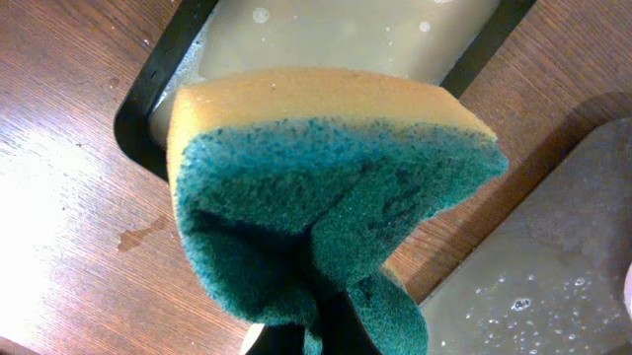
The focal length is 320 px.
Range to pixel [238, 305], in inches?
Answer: ~2.6 inches
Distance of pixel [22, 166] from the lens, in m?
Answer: ~0.264 meters
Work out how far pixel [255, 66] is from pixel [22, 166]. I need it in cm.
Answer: ~21.2 centimeters
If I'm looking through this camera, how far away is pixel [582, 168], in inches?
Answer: ~11.0 inches
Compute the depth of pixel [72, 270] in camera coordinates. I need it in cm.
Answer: ~28.9 centimeters
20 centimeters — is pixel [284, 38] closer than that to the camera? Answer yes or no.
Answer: no
